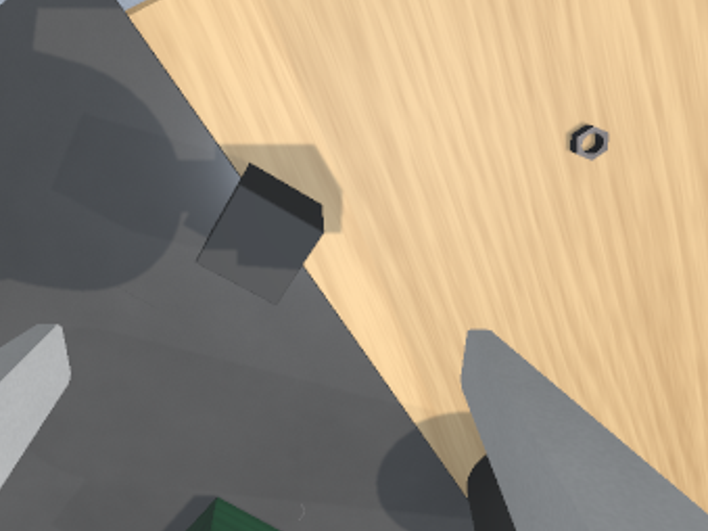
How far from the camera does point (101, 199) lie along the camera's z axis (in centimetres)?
17.1

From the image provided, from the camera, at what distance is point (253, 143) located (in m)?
0.17

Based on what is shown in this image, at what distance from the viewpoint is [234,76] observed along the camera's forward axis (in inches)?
6.36

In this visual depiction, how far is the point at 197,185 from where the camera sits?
172 mm

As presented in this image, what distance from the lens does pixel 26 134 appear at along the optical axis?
0.527 feet

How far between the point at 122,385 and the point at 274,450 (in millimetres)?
68

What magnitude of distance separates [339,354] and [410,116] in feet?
0.30

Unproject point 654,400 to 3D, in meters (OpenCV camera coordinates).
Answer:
(0.119, 0.054, 0.226)

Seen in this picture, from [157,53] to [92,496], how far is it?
0.622ft

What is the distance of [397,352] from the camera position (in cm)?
20.8

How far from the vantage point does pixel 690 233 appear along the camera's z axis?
0.645ft

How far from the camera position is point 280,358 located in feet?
0.66

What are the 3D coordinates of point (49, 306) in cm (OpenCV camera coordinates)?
(-11.5, 1.5, 18.6)
